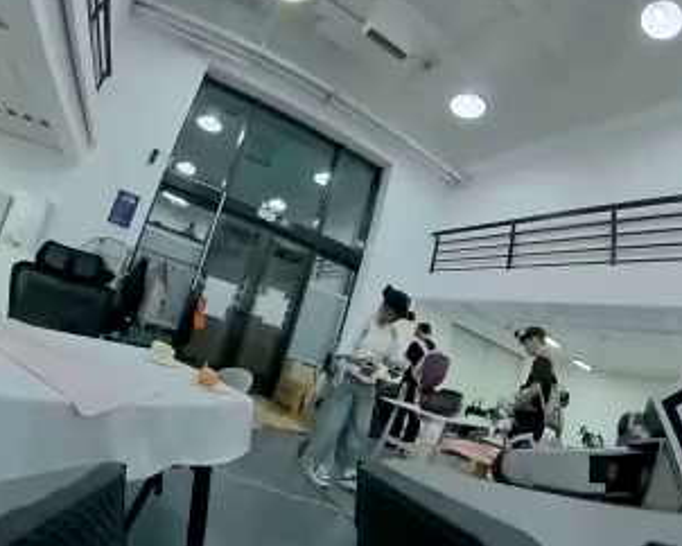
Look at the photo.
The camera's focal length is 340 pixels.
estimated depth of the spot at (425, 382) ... 113in
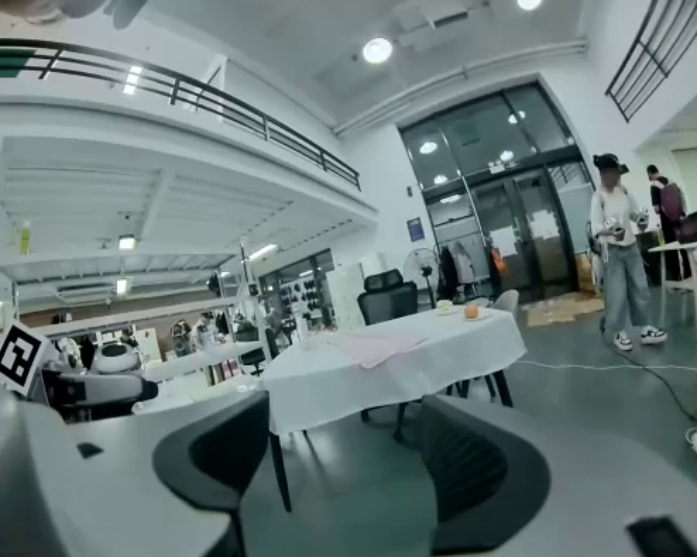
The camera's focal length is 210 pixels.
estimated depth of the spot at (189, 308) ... 54in
